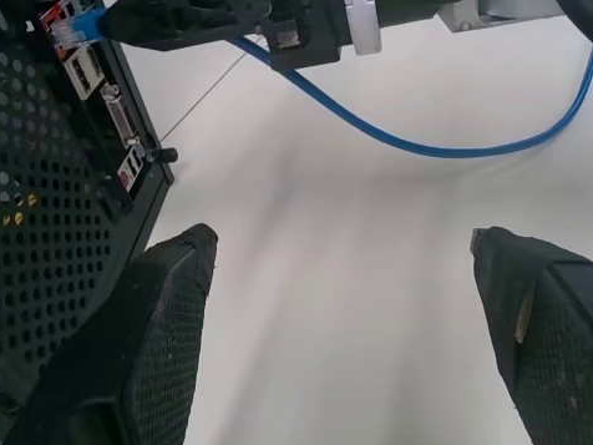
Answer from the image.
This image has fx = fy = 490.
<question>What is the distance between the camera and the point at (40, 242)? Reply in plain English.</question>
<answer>I'd say 20 centimeters.</answer>
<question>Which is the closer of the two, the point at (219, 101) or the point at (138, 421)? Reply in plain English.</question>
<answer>The point at (138, 421) sits closer.</answer>
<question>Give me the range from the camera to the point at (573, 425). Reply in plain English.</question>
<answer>It's about 7 centimeters away.</answer>
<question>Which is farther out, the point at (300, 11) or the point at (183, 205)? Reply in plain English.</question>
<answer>It's the point at (183, 205).</answer>
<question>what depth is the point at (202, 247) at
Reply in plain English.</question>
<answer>Roughly 10 centimeters from the viewpoint.</answer>
